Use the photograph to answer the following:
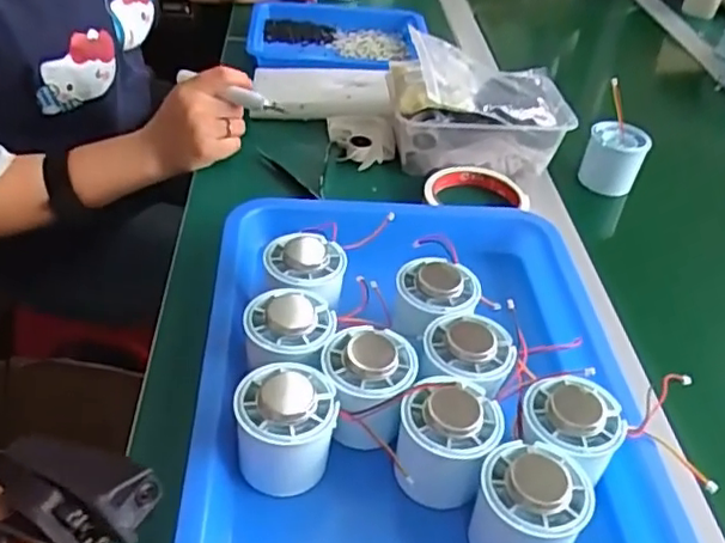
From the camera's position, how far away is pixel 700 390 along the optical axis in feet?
5.634

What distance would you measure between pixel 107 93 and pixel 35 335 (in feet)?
1.372

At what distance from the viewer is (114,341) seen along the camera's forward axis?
941mm

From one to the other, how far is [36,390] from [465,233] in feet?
1.915

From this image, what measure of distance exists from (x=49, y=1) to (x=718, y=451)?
1667 mm

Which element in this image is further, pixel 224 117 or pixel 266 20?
pixel 266 20

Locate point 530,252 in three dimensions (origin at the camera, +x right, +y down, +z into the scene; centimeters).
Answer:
(13.7, -1.5, 57.5)

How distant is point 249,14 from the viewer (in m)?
0.976

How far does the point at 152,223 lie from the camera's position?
2.217ft

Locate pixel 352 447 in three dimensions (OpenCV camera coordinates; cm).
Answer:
(-0.6, 10.4, 41.5)

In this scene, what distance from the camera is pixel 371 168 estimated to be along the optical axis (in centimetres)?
65.8

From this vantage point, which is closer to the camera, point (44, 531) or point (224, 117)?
point (44, 531)

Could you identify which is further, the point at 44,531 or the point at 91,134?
the point at 91,134

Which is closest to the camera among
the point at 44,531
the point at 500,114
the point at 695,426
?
the point at 44,531

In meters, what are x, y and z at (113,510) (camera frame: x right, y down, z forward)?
(-0.101, 0.097, 0.286)

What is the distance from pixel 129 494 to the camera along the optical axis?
0.966ft

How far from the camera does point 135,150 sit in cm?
63.1

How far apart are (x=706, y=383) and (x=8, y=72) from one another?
1635 mm

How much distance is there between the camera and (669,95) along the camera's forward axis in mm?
1324

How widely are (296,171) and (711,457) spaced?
1.431 meters

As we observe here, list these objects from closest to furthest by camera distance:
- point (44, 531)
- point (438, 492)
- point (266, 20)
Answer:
point (44, 531) → point (438, 492) → point (266, 20)

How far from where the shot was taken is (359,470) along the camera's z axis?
0.414 m

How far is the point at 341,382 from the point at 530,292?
262 mm
